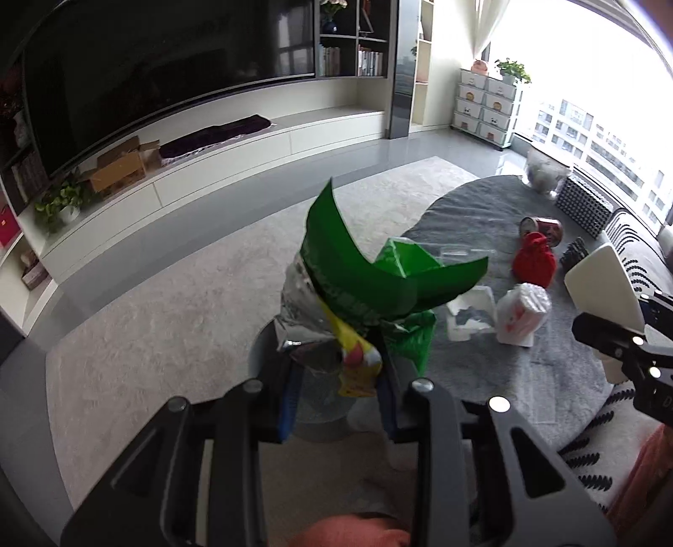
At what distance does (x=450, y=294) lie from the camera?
0.09 meters

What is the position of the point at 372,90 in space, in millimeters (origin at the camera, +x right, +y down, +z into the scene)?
(288, -1519, 1741)

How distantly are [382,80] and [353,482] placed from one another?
2353 millimetres

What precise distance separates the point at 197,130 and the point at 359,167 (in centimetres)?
109.6

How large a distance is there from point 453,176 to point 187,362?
171.6cm

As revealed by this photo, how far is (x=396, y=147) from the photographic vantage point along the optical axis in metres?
1.81

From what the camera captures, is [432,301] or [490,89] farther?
[490,89]

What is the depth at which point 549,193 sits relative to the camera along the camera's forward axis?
57.5cm

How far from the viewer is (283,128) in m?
1.40

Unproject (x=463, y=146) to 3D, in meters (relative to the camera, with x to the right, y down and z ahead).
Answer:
(1.177, -1.193, 2.006)

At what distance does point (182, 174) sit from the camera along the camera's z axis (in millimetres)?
1156

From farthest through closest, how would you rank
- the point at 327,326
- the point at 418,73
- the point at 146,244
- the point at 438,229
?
the point at 418,73
the point at 146,244
the point at 438,229
the point at 327,326

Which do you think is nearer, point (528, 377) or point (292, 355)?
point (292, 355)

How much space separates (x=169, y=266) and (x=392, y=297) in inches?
44.33

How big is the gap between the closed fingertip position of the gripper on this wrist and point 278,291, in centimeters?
75.1

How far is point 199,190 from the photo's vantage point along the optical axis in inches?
50.59

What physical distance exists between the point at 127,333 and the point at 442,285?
104.7 cm

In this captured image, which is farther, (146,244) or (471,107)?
(471,107)

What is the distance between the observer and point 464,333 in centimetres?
26.7

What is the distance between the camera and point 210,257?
0.97m

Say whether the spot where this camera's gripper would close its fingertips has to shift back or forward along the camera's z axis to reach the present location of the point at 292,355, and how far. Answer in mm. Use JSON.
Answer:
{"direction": "back", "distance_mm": 39}

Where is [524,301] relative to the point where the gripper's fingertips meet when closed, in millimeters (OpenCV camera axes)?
(223, -2, 119)

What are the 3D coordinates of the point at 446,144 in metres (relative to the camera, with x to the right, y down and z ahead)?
(0.976, -1.166, 1.985)

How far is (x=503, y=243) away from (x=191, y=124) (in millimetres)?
1763

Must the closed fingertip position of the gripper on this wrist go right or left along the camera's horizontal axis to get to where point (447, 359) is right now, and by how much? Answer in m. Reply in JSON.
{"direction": "right", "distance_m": 0.127}

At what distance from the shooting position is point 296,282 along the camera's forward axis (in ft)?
0.30

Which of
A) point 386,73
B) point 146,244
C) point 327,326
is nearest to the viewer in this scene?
point 327,326
